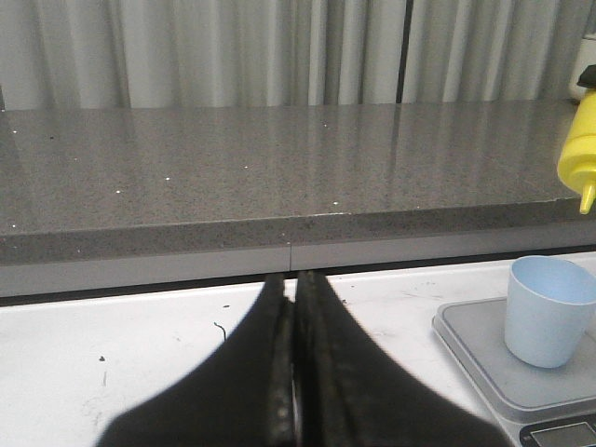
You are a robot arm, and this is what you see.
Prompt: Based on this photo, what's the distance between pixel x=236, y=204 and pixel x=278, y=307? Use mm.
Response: 516

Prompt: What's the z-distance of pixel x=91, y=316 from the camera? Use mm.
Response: 540

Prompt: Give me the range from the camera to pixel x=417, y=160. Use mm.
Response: 789

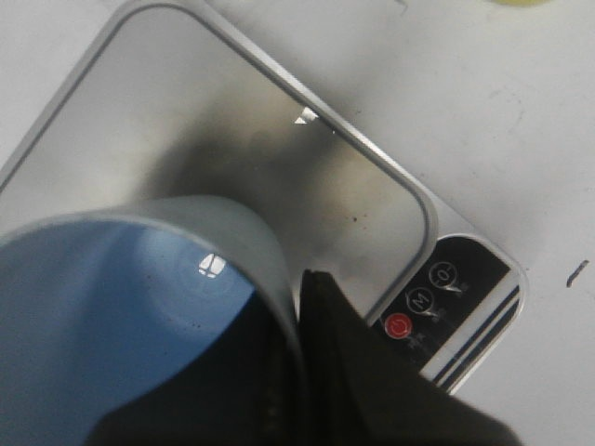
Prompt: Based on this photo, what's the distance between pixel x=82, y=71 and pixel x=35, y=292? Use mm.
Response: 83

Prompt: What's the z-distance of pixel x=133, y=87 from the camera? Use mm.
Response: 168

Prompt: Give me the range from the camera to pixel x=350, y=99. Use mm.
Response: 187

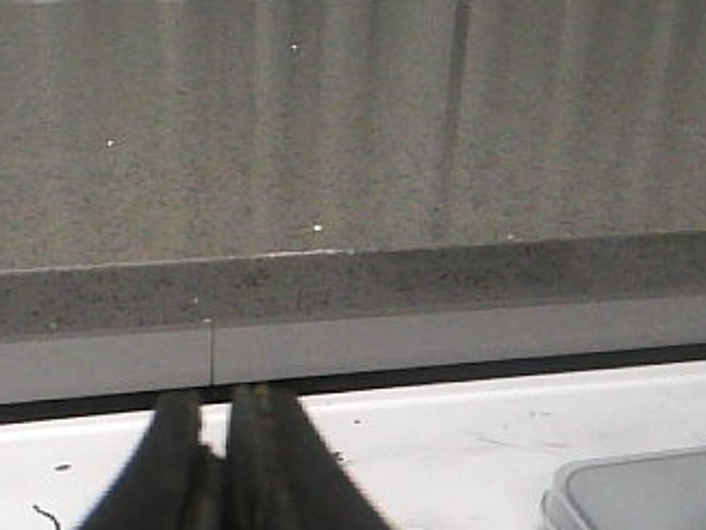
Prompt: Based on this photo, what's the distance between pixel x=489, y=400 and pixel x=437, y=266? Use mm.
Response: 91

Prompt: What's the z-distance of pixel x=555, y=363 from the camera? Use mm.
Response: 682

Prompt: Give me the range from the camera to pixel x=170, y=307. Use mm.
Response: 581

